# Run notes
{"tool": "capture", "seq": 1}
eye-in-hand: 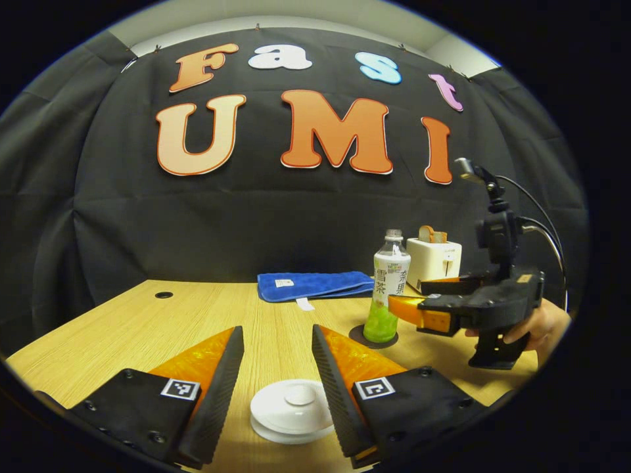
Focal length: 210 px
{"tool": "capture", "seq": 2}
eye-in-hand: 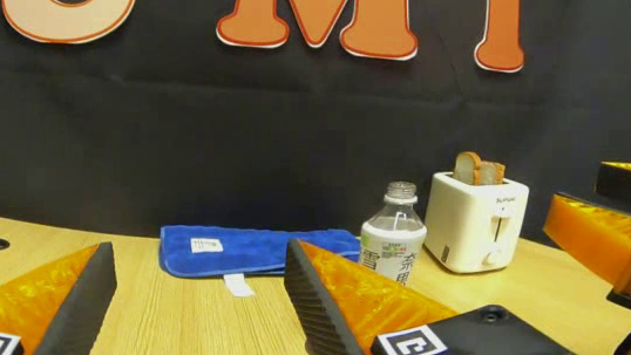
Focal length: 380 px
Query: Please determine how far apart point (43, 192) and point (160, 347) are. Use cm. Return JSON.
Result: {"value_cm": 45.3}
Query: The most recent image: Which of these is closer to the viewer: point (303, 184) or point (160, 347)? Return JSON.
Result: {"value": "point (160, 347)"}
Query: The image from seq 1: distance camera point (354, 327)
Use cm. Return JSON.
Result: {"value_cm": 41.1}
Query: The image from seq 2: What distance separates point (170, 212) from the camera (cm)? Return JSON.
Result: {"value_cm": 65.5}
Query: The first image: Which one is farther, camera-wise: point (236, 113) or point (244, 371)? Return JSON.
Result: {"value": "point (236, 113)"}
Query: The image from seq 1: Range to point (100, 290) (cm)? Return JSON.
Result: {"value_cm": 45.4}
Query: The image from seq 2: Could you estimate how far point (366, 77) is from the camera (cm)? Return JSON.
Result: {"value_cm": 64.2}
